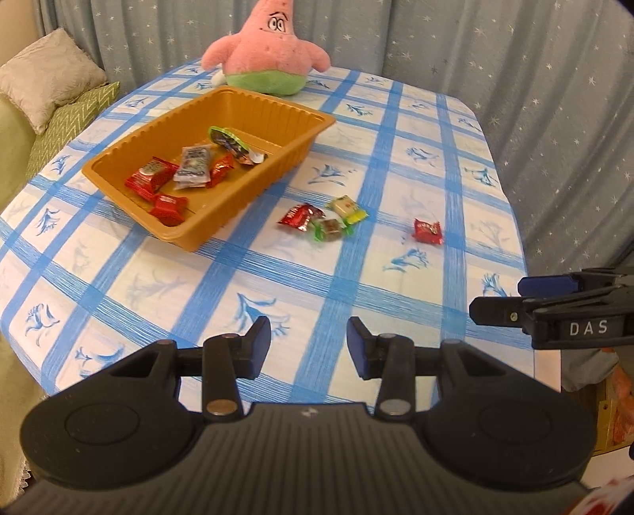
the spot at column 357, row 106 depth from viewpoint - 20.9 inches.
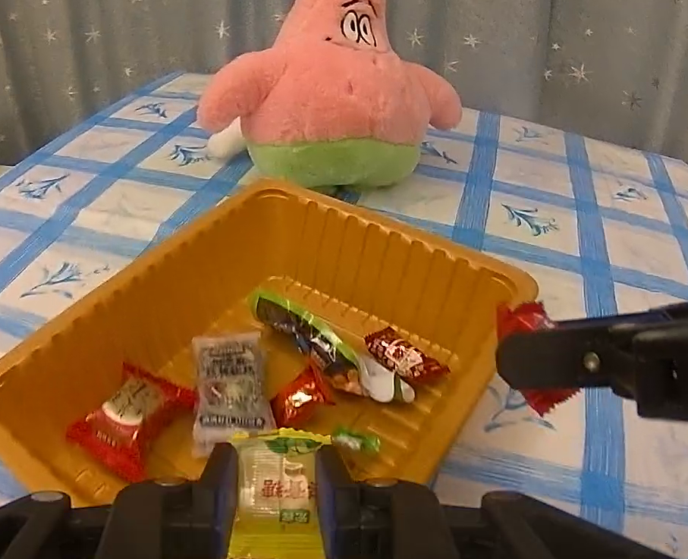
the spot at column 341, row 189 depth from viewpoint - 20.9 inches.
